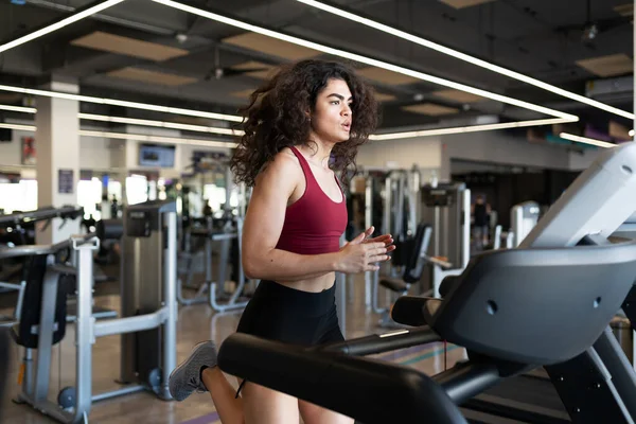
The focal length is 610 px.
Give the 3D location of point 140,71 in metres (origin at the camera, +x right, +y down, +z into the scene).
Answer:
(-2.49, -1.97, 8.57)

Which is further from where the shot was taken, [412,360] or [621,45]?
[621,45]

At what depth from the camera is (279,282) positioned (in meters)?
1.48

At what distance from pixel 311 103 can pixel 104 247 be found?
31.9 ft

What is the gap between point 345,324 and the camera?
536cm

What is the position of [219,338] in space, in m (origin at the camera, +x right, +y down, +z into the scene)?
(-0.83, 1.07, 5.19)

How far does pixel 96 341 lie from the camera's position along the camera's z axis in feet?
16.6

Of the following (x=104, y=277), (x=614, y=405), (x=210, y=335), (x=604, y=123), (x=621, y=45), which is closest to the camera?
(x=614, y=405)

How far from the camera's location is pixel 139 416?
10.9 ft

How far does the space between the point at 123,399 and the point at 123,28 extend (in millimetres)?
4773

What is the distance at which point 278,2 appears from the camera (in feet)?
21.2

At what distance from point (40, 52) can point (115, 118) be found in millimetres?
1750

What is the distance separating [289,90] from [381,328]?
440 centimetres

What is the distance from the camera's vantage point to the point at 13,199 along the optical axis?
1346 centimetres

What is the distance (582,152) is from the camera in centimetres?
2084

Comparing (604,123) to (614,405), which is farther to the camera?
(604,123)

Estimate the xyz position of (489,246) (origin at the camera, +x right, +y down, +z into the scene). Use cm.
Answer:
(292, 59, 1043)

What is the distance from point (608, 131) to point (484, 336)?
575 inches

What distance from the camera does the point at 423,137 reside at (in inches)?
609

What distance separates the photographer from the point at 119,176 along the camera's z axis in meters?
14.3

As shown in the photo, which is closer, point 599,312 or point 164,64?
point 599,312

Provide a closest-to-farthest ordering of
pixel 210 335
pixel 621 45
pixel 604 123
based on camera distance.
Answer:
pixel 210 335 < pixel 621 45 < pixel 604 123

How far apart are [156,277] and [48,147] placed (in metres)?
6.37
